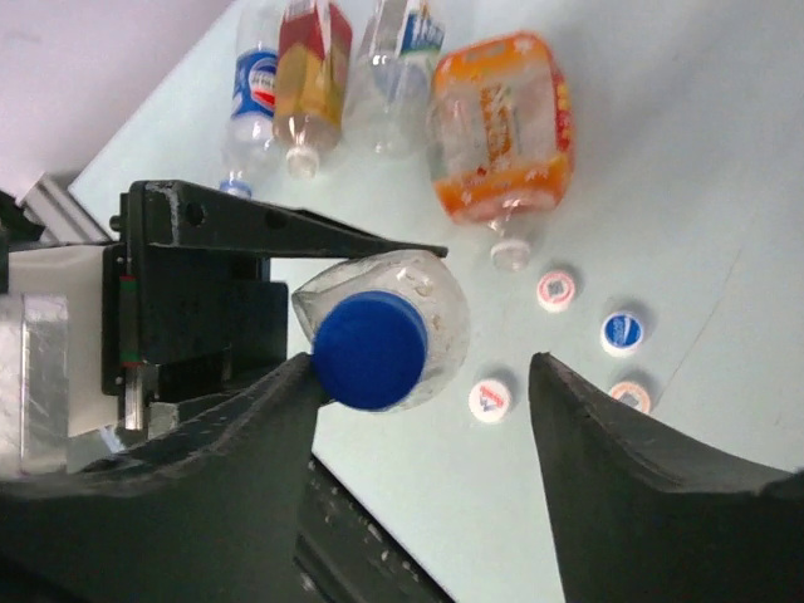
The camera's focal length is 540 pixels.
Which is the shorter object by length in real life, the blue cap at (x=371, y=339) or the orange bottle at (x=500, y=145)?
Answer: The blue cap
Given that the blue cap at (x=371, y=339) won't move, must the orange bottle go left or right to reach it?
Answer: Left
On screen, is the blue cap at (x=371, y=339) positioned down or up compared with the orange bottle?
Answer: Down
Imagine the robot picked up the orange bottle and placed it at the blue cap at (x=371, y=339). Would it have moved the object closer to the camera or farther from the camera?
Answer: Closer
